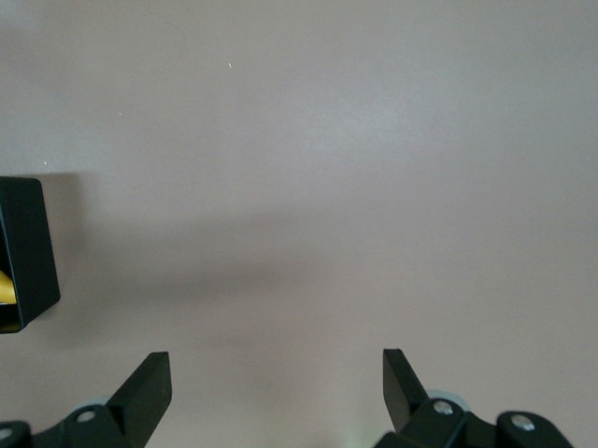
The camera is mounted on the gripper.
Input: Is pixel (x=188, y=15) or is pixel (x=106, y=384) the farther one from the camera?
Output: Pixel (x=106, y=384) is the farther one.
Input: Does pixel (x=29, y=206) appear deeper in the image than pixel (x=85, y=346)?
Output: No.
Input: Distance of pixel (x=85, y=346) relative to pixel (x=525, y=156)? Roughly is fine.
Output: Around 0.84m.
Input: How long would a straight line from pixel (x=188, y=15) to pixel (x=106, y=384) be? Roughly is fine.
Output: Roughly 0.66m.
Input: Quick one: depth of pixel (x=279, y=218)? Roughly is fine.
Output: Around 0.61m.
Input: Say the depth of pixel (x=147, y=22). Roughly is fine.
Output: It's 0.57m away.
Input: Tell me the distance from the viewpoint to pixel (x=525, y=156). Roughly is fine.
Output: Approximately 0.59m.
